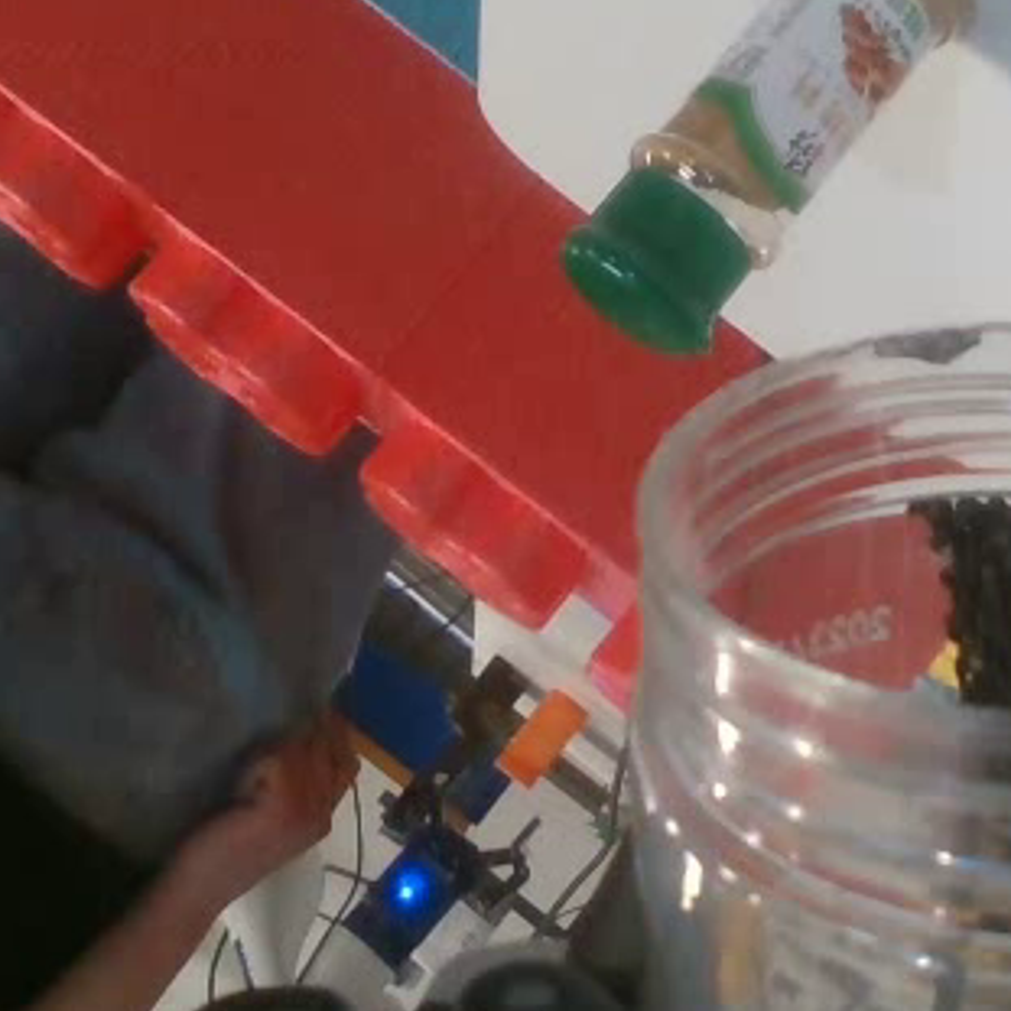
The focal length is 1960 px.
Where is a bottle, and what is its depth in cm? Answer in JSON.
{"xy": [710, 193], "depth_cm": 39.8}
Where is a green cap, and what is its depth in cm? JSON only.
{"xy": [661, 261], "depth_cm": 39.3}
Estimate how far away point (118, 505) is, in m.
1.093
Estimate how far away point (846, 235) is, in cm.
56.4
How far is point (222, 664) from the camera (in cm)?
109.9
